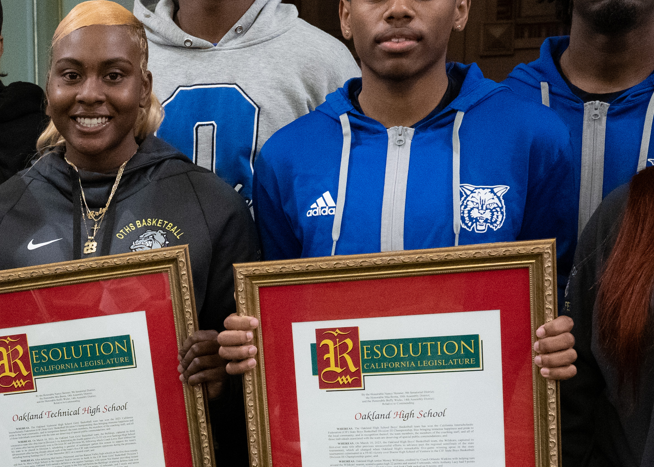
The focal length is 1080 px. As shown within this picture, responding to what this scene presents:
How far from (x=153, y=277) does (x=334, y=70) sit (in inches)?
34.6

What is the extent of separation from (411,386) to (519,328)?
0.64 ft

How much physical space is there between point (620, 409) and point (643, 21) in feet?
2.87

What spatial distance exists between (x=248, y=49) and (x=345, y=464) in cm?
103

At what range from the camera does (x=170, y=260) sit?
5.78ft

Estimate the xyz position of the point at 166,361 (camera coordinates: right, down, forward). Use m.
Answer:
(-0.27, 0.22, 1.79)

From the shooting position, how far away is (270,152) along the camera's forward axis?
206 centimetres

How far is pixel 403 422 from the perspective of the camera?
177cm

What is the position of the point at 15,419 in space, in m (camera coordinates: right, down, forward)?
(-0.54, 0.32, 1.81)

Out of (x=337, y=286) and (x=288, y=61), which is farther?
(x=288, y=61)

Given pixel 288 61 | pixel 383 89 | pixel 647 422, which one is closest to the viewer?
pixel 647 422

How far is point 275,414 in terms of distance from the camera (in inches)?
70.7

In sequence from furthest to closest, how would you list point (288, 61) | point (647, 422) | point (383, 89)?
point (288, 61), point (383, 89), point (647, 422)

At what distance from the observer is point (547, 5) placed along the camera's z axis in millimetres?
4910

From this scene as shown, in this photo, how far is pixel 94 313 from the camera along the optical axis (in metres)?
1.79

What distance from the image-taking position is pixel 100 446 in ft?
5.92

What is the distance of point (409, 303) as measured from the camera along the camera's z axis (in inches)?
69.0

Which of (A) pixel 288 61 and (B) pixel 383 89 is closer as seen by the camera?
(B) pixel 383 89

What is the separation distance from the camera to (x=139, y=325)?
1.78m

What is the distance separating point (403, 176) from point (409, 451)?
491 mm

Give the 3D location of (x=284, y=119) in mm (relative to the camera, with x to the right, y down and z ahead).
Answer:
(-94, -242, 2357)

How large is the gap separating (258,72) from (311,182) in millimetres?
486
